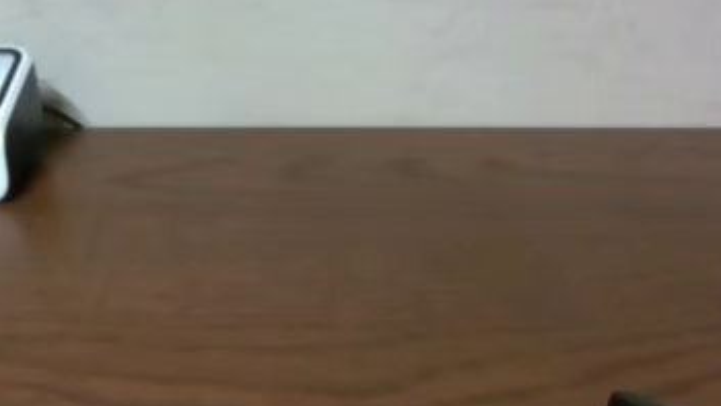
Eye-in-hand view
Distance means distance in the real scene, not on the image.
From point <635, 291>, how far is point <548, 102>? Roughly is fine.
Close to 24 cm.
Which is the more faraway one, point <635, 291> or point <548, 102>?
That would be point <548, 102>.
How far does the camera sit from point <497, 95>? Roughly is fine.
I'd estimate 60 cm.
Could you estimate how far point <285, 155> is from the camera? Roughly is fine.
Estimated at 55 cm.
